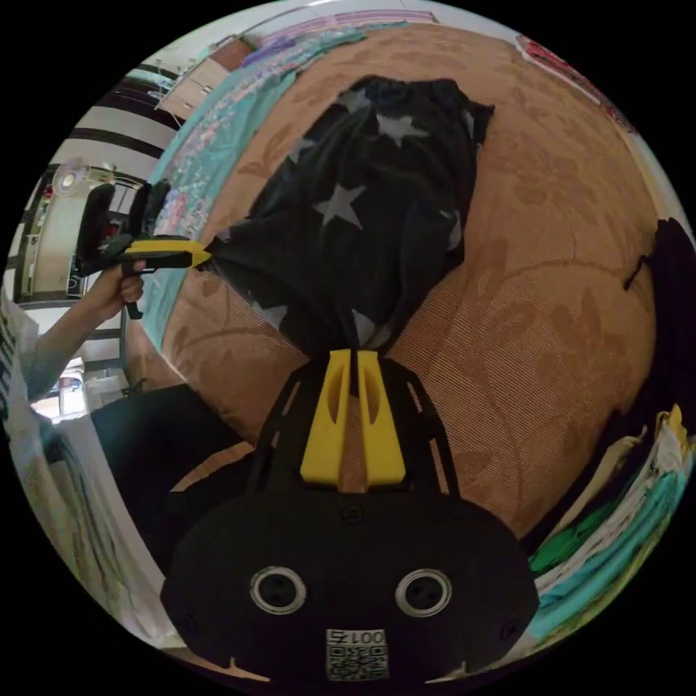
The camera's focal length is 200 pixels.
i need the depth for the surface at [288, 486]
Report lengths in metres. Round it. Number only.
0.05
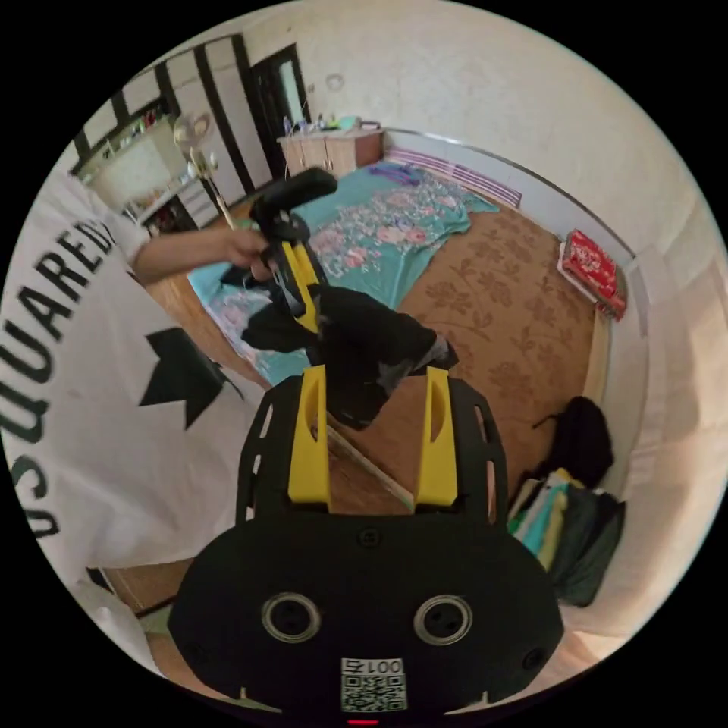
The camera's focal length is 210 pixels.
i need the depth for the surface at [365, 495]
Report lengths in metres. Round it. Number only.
0.51
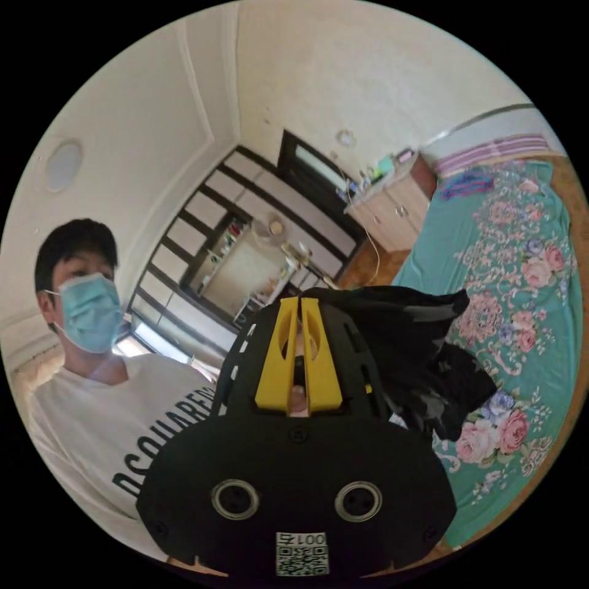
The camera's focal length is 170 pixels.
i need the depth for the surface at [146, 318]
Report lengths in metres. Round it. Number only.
2.14
